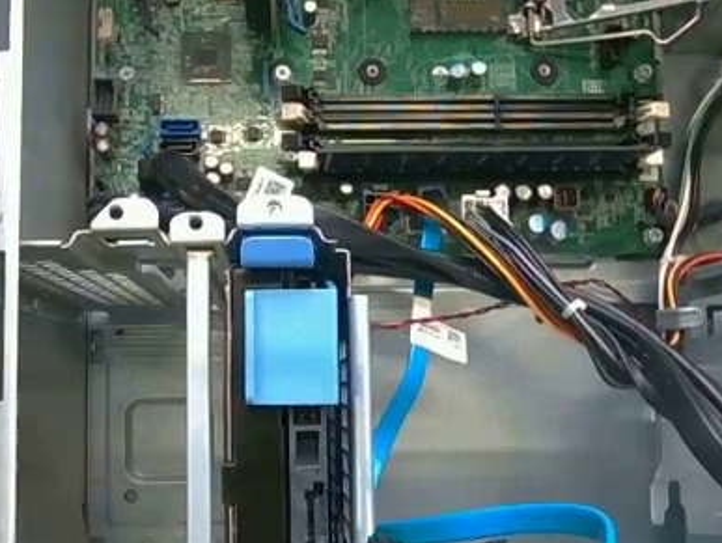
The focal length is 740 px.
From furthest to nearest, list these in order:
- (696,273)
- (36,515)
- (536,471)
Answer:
1. (536,471)
2. (696,273)
3. (36,515)

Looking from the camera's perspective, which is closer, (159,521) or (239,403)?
(239,403)

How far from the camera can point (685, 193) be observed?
0.328m

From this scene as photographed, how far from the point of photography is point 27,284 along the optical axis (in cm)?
22.0

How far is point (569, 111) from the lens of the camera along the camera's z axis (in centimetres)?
32.7

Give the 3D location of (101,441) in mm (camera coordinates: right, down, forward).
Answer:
(-111, 72, 303)

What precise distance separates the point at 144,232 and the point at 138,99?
164 mm

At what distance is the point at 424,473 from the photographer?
0.321m

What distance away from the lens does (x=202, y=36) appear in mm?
319

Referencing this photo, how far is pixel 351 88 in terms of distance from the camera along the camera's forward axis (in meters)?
0.324

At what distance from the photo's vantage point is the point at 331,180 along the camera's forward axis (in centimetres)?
31.2

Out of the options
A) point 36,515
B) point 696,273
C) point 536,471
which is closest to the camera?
point 36,515

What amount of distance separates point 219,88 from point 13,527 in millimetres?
217

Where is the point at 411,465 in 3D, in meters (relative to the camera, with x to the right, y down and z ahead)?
(0.021, 0.085, 0.321)

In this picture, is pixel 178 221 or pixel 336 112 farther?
pixel 336 112

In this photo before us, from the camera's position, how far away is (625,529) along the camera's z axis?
32.6 cm

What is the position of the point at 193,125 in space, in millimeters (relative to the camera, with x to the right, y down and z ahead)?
(-70, -60, 306)

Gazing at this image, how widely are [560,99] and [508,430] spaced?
0.144 metres

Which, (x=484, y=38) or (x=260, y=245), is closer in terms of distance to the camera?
(x=260, y=245)

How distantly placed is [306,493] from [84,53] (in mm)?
216

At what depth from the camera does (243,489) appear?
163mm

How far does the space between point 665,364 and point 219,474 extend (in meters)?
0.151

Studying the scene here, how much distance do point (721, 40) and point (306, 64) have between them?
0.594 ft
